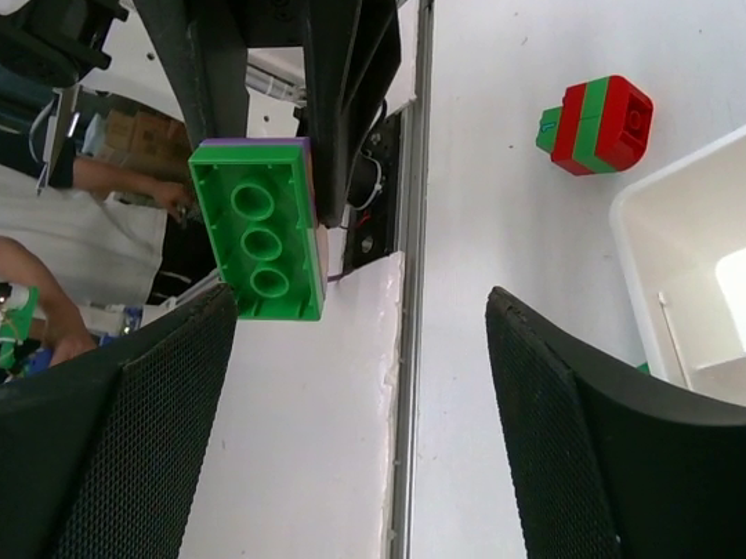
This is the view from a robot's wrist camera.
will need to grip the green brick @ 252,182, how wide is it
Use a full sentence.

To fit around the green brick @ 252,182, the fingers should spread 3.3 centimeters.

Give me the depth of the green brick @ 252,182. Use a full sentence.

Seen from the camera, the green brick @ 252,182 lies at a depth of 15.8 centimeters.

